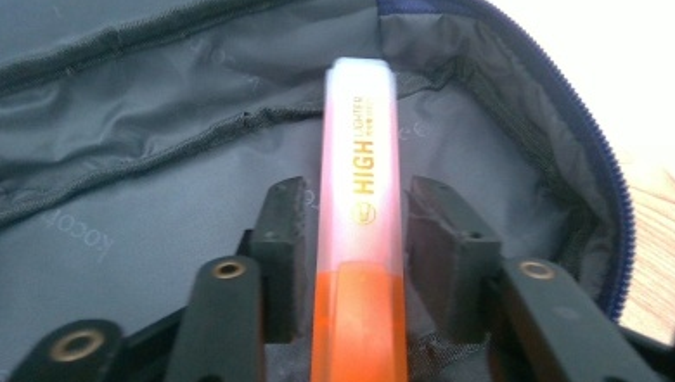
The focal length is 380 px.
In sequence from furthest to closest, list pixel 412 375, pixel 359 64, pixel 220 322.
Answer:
pixel 359 64 → pixel 412 375 → pixel 220 322

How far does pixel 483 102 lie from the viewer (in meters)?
0.145

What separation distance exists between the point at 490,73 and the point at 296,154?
0.076 meters

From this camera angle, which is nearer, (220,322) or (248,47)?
(220,322)

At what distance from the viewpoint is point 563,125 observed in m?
0.110

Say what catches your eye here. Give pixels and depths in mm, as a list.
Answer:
- orange highlighter [359,239]: 88 mm

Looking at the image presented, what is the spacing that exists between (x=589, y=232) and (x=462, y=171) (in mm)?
41

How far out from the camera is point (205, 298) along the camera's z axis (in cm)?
6.0

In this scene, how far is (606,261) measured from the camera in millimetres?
92

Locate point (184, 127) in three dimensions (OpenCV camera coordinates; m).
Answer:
(-0.058, -0.024, 0.139)

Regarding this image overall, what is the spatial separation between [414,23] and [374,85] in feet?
0.146

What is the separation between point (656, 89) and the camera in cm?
16.4

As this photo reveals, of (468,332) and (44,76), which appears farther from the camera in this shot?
(44,76)

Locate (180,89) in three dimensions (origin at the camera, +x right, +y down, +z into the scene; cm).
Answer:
(-5.8, -3.7, 13.5)

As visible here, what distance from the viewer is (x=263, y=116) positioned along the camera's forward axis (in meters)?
0.141

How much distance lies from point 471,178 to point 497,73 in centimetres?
3.9

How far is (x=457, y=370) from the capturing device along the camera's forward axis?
10.6 centimetres

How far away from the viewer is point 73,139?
129 millimetres
